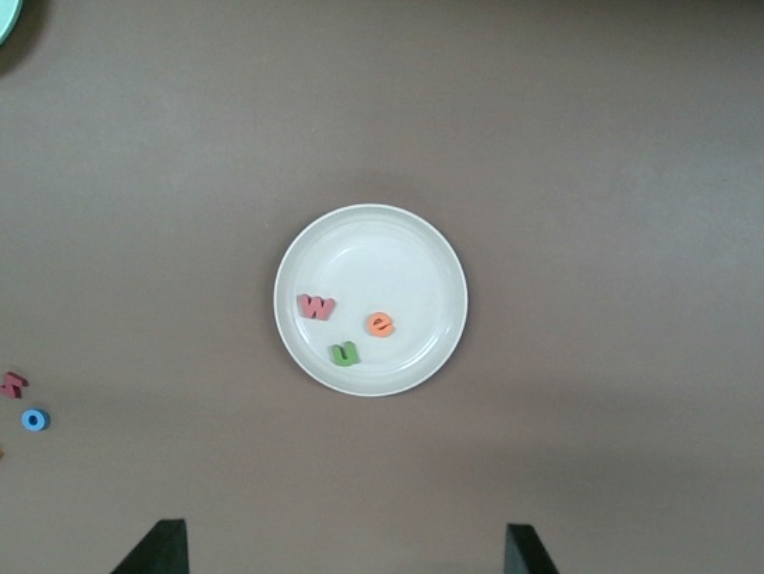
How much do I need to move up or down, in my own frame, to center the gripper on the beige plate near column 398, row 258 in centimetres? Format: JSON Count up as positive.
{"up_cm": 9.6}

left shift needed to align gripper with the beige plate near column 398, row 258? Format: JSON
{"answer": false}

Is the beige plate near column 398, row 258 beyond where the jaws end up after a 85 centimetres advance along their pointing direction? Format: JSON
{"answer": false}

